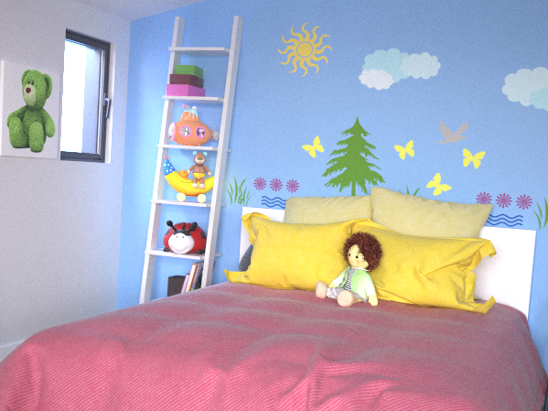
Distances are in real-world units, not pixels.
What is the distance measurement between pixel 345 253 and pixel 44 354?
1.51 meters

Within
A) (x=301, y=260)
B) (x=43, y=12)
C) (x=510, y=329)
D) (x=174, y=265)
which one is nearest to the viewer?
(x=510, y=329)

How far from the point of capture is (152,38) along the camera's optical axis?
478 cm

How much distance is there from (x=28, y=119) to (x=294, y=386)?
228 cm

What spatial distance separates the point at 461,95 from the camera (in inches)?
164

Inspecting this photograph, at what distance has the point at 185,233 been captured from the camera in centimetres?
433

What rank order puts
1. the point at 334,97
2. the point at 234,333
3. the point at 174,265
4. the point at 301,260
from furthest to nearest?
the point at 174,265 → the point at 334,97 → the point at 301,260 → the point at 234,333

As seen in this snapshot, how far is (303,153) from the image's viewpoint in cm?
447

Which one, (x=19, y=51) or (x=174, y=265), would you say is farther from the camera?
(x=174, y=265)

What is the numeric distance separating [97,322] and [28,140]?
1522mm

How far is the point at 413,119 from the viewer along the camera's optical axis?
4.26 m

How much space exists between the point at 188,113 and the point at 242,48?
490 millimetres

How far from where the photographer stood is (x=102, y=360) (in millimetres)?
2510

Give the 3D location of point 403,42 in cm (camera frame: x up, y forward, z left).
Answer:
(84, 427, -67)

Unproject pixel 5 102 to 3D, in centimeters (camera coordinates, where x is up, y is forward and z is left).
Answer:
(48, 378, 126)

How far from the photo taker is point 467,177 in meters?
4.17

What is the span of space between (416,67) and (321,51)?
1.72 ft

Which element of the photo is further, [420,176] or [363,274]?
[420,176]

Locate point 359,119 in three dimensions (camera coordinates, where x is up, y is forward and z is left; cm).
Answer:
(46, 436, -45)

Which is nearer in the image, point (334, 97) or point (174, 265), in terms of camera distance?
point (334, 97)

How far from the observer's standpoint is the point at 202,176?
14.6 ft

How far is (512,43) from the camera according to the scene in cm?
409

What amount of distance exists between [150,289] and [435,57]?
1982mm
